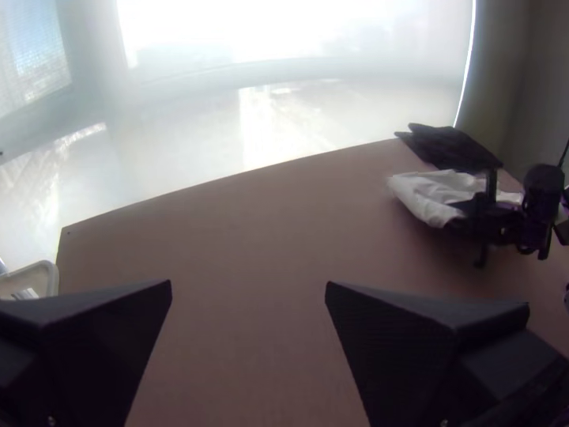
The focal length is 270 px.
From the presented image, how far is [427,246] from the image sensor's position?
0.443 meters

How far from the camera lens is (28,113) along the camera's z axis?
37.8cm

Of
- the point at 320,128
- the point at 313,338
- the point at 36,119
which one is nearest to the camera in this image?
the point at 313,338

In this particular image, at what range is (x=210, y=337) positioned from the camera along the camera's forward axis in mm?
317

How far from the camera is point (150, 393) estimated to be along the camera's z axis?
24.8cm

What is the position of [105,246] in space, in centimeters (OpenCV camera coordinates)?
(-32.4, 6.0, 41.8)

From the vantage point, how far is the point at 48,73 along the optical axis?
1.169ft

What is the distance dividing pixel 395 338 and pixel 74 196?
762 mm

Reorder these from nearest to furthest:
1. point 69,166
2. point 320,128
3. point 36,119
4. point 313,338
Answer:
point 313,338 < point 36,119 < point 69,166 < point 320,128

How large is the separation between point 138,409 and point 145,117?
1.900 ft

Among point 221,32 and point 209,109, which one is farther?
point 209,109

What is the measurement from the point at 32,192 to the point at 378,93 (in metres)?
1.056

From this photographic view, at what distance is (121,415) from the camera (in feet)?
0.187

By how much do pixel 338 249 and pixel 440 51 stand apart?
908mm

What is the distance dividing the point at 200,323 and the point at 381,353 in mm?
313

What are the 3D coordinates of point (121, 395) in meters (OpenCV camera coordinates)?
(-0.049, 0.057, 0.059)

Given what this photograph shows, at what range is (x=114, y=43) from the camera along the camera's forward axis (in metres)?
0.402

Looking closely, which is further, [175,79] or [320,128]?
[320,128]

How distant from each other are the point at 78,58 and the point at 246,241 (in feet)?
1.714

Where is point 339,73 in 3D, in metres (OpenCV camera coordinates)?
(0.163, -0.388, 0.680)

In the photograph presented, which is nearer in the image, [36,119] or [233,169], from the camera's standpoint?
[36,119]

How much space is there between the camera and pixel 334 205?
514 mm

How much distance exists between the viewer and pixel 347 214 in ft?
1.630
